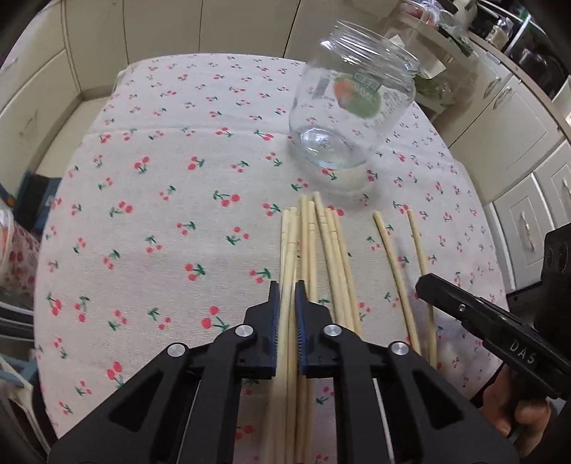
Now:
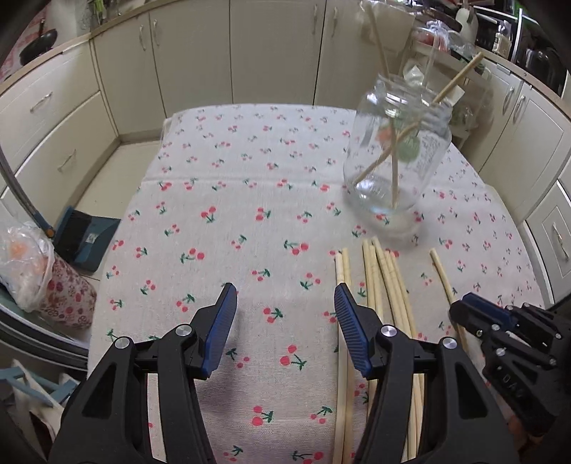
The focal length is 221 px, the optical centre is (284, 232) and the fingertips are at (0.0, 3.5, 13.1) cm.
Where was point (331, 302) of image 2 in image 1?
[259, 261]
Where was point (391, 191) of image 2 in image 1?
[343, 146]
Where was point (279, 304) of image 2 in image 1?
[202, 260]
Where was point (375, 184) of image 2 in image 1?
[325, 137]
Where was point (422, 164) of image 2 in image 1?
[381, 121]
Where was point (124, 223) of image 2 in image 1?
[64, 180]
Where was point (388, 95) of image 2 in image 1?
[345, 41]
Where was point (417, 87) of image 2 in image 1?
[385, 40]
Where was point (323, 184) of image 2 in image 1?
[266, 134]
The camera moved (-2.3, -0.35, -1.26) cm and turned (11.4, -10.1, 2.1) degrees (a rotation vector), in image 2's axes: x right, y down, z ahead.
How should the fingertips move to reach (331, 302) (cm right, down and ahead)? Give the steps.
In image 1: (259, 261)
Lens distortion: too large to triangulate
Depth by eye ≈ 14.4 cm
Right of the camera ≈ 3.3 cm
Down from the camera ≈ 4.8 cm
Offset = (right, down, depth) − fingertips = (3.3, 4.8, 14.4) − (0.0, 3.5, 13.1) = (3.3, 1.3, 1.3) cm
Would the fingertips close on that exact spot? maybe
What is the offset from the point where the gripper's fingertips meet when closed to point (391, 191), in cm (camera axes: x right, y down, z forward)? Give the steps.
In image 1: (343, 146)
Lens distortion: too large to triangulate
Depth by eye ≈ 17.8 cm
Right of the camera ≈ 9.6 cm
Down from the camera ≈ -3.7 cm
Offset = (right, down, depth) − fingertips = (9.6, -3.7, 17.8) − (0.0, 3.5, 13.1) = (9.6, -7.2, 4.7) cm
Would the fingertips close on that exact spot? no
